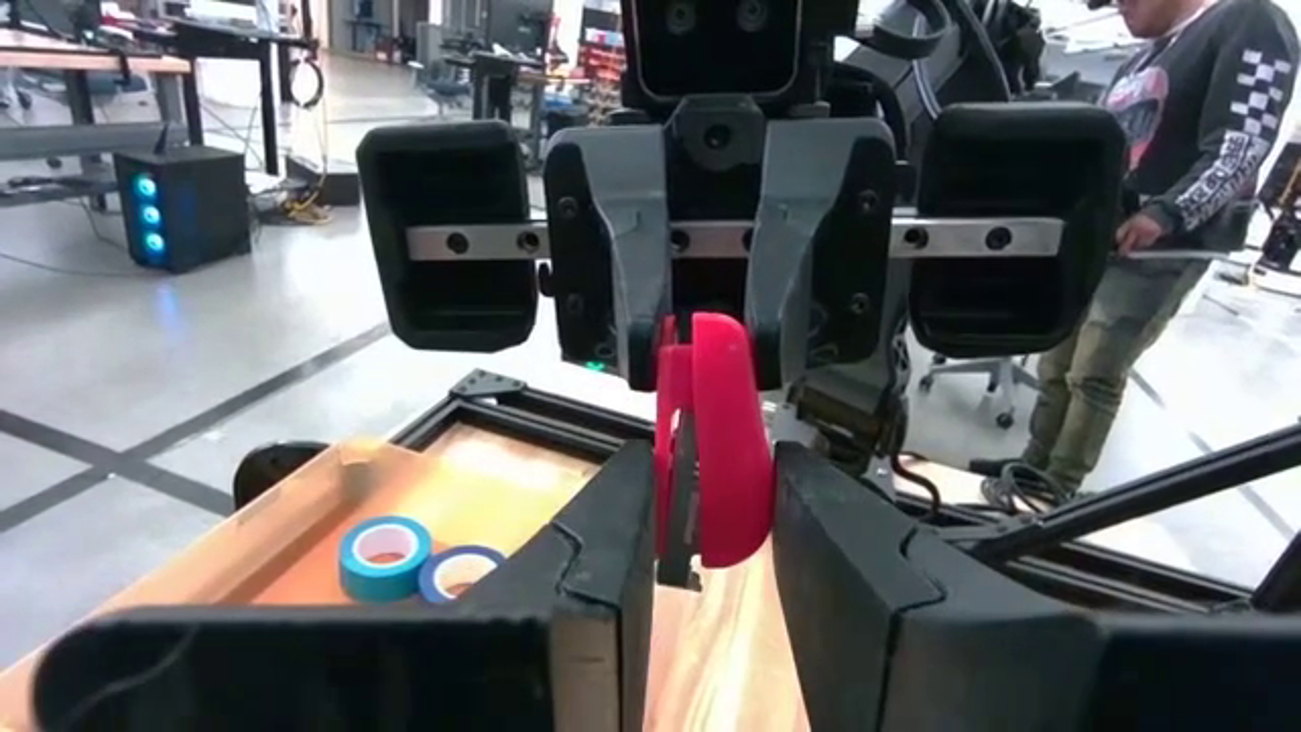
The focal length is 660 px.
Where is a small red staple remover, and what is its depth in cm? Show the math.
Position in the image: (716, 486)
Opposite edges: (710, 313), (717, 565)
Size in the image = sqrt((717 - 710)^2 + (565 - 313)^2) = 252 px
Actual size: about 3.9 cm
Depth = focal length * actual size / size in the image = 660 * 3.9 / 252 = 10.2 cm
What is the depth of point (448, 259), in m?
0.187
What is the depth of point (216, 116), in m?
3.692
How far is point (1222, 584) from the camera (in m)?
0.563
